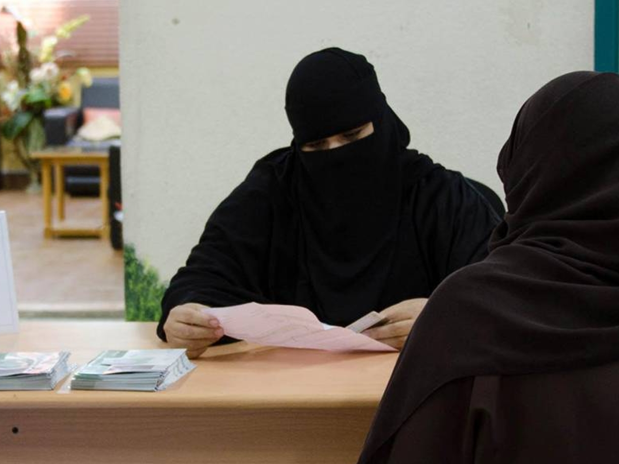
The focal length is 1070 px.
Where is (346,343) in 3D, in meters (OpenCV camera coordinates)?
(0.07, 0.22, 2.15)

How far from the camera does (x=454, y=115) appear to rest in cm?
375

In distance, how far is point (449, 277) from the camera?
4.78ft

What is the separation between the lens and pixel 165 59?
12.1 feet

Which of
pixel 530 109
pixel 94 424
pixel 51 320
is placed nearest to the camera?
pixel 530 109

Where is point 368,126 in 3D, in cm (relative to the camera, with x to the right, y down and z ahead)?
(13, -24, 240)

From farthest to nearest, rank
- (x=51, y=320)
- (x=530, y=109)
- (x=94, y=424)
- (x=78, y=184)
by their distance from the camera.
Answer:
(x=78, y=184) > (x=51, y=320) > (x=94, y=424) > (x=530, y=109)

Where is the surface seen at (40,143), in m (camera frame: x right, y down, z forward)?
(-2.45, -0.81, 9.69)

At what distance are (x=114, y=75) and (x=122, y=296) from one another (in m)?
5.37

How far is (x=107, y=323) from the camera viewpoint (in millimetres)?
2610

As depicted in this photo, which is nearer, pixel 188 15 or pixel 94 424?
pixel 94 424

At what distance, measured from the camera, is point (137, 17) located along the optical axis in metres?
3.68

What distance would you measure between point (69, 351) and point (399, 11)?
75.0 inches

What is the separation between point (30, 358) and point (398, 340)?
0.74 metres

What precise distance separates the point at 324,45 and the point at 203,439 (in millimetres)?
1948

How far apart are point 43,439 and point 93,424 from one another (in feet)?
0.36

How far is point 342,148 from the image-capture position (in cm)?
236

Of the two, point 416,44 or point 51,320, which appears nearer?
point 416,44

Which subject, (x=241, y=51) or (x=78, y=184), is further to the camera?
(x=78, y=184)

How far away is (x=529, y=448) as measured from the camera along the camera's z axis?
1.39 m

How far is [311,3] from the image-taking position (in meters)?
3.68

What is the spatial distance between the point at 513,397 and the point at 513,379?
23 mm

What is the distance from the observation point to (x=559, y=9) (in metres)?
3.68
